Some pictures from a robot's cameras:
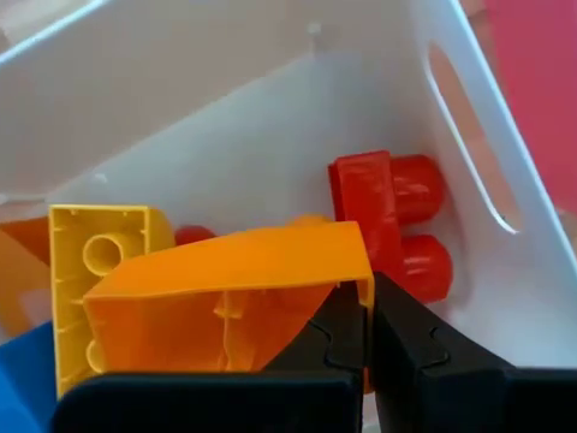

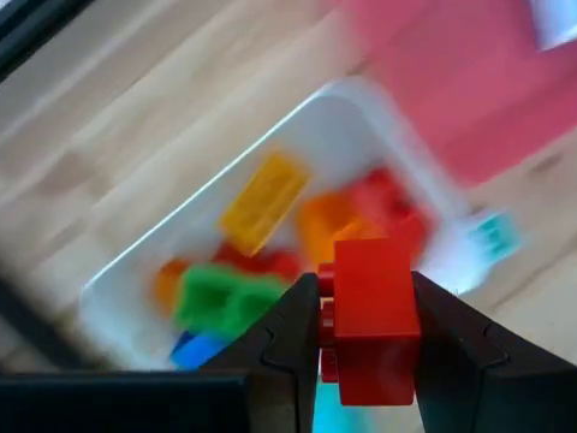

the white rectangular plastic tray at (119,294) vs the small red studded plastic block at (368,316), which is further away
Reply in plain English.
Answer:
I'd go with the white rectangular plastic tray.
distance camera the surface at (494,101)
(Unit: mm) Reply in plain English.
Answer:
Close to 265mm.
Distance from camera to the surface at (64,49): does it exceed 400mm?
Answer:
No
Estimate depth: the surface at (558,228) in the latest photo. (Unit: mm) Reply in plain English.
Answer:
Looks like 281mm.
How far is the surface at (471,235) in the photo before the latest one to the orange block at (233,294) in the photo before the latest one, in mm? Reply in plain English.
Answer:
Roughly 115mm.
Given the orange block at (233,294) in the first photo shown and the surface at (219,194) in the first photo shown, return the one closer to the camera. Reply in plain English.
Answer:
It's the orange block at (233,294) in the first photo shown.
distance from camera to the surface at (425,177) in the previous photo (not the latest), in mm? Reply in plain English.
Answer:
The camera is 148mm from the surface at (425,177) in the previous photo (not the latest).
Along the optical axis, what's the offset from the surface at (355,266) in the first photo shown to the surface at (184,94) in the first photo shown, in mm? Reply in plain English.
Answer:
My estimate is 82mm.
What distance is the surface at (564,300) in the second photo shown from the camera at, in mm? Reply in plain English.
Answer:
292mm.
